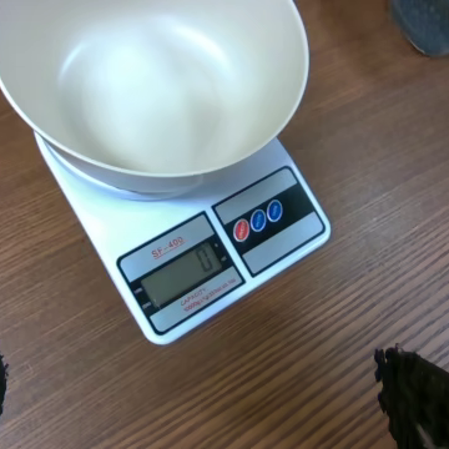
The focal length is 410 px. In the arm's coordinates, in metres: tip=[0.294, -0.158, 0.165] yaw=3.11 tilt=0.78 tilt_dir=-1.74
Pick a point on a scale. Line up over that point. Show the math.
Scale: at (213, 255)
Spot straight below the gripper: (161, 359)
Gap right in the image ≈ 0.031 m
Gap up in the image ≈ 0.067 m
Image right, in the arm's axes = (cos(yaw), sin(yaw)) = (cos(3.11), sin(3.11)) = (-1.000, 0.032)
Image up, in the arm's axes = (-sin(yaw), cos(yaw)) = (-0.032, -1.000)
Move = gap right × image right + gap up × image up = 0.031 × (-1.000, 0.032) + 0.067 × (-0.032, -1.000) = (-0.033, -0.066) m
New position = tip + move = (0.294, -0.158) + (-0.033, -0.066) = (0.261, -0.224) m
Length of the move = √((-0.033)² + (-0.066)²) = 0.074 m
Lined up before moving (within 0.02 m)? 0.074 ≥ 0.02, so no
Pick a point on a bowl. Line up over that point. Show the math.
Bowl: at (145, 92)
Spot straight below the gripper: (161, 359)
Gap right in the image ≈ -0.020 m
Gap up in the image ≈ 0.171 m
Image right, in the arm's axes = (cos(yaw), sin(yaw)) = (cos(3.11), sin(3.11)) = (-1.000, 0.032)
Image up, in the arm's axes = (-sin(yaw), cos(yaw)) = (-0.032, -1.000)
Move = gap right × image right + gap up × image up = -0.020 × (-1.000, 0.032) + 0.171 × (-0.032, -1.000) = (0.015, -0.172) m
New position = tip + move = (0.294, -0.158) + (0.015, -0.172) = (0.309, -0.330) m
Length of the move = √(0.015² + (-0.172)²) = 0.173 m
Lined up before moving (within 0.02 m)? 0.173 ≥ 0.02, so no
